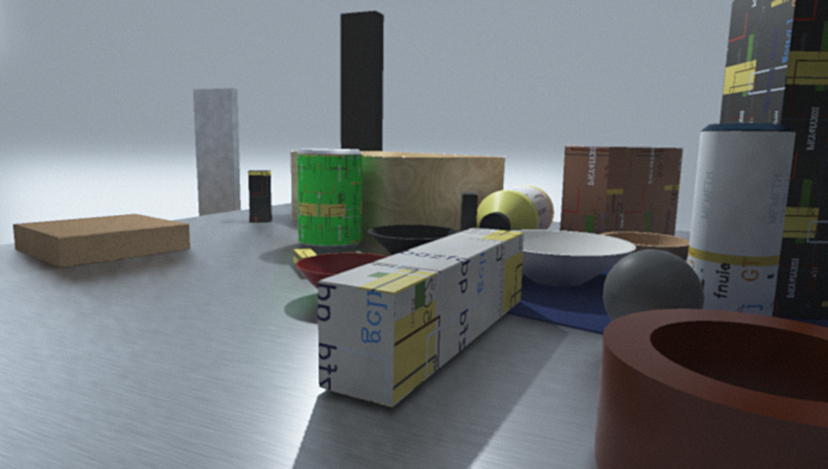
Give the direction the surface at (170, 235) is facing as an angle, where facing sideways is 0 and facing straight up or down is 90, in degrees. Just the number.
0
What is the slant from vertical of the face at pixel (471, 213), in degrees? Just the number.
0
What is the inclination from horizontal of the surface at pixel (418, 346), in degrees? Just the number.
90
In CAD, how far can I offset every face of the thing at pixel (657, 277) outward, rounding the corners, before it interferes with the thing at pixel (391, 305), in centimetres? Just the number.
7
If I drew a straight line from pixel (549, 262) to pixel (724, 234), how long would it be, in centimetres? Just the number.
13
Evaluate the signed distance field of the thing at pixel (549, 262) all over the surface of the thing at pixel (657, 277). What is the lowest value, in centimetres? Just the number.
6
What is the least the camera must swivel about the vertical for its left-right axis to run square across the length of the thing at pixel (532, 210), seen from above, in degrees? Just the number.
24
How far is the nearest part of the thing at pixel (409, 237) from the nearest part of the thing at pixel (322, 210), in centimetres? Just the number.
3
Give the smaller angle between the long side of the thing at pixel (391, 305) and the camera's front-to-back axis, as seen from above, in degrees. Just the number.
27
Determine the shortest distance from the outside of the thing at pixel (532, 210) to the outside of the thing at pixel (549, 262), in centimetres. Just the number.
2
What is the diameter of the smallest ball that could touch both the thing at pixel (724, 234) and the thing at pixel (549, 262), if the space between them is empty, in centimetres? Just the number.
5
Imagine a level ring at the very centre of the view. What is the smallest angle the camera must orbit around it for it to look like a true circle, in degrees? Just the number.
81
